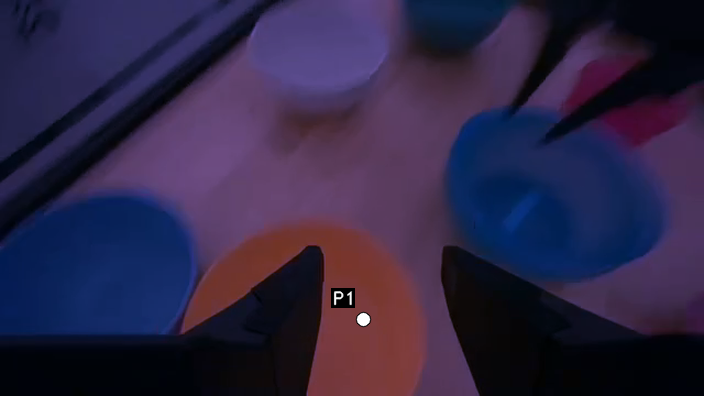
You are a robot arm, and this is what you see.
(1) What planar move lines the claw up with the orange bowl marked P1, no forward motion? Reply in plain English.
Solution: Needs 0.003m to the left and 0.150m down to point at the orange bowl marked P1.
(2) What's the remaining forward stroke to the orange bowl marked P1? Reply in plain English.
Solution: Close to 0.163m.
